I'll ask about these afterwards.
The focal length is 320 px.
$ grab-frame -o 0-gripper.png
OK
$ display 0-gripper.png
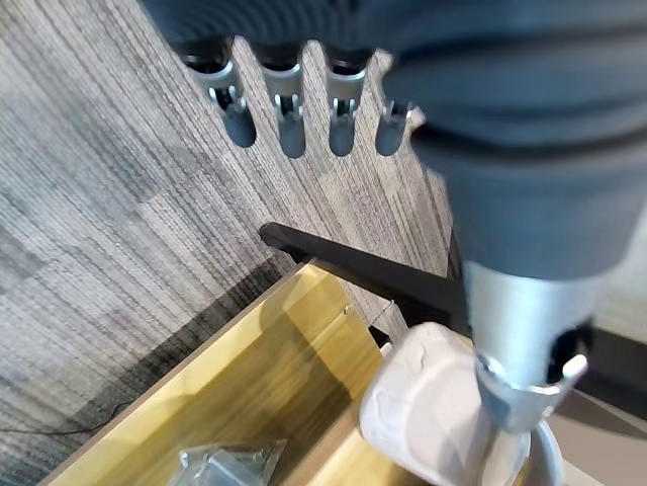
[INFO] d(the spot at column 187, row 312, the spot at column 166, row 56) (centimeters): 29.4
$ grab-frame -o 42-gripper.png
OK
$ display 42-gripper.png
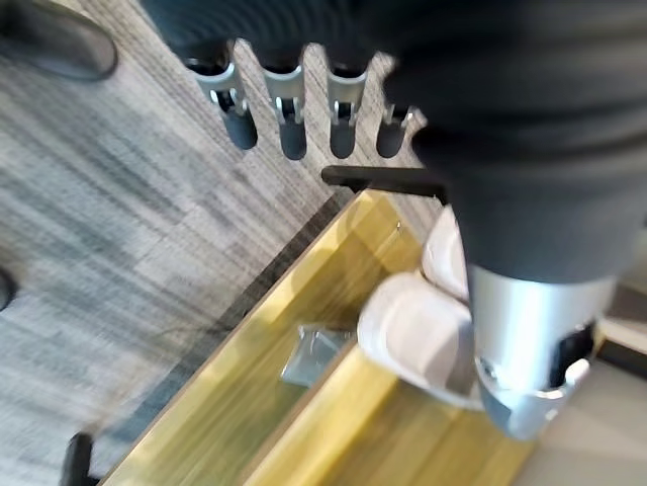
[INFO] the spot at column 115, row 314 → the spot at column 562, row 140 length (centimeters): 52.9
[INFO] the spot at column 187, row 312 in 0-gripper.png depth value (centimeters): 40.6
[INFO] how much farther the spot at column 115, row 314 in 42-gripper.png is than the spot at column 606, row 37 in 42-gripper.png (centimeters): 39.9
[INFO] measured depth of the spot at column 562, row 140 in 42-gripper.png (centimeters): 5.7
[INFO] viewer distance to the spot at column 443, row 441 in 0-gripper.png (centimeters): 16.0
